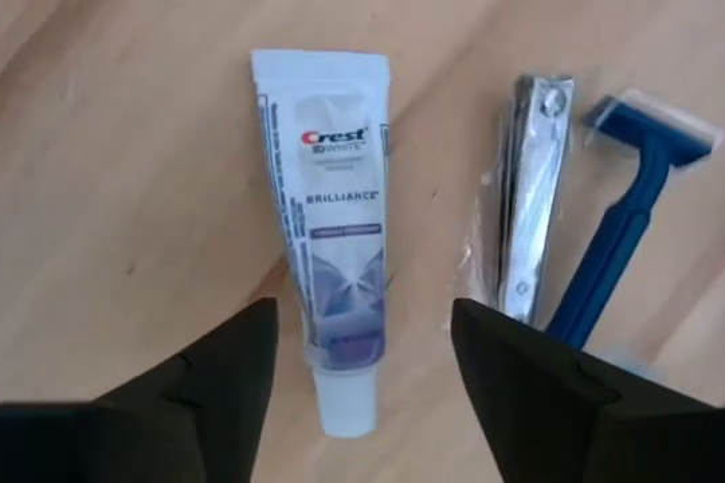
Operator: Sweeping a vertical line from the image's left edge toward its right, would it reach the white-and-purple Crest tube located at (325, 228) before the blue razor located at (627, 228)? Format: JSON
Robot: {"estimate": "yes"}
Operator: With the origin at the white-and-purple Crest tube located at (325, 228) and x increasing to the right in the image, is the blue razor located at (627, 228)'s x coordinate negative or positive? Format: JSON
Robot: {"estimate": "positive"}
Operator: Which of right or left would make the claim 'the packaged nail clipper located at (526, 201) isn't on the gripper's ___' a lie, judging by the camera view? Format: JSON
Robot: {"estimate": "right"}
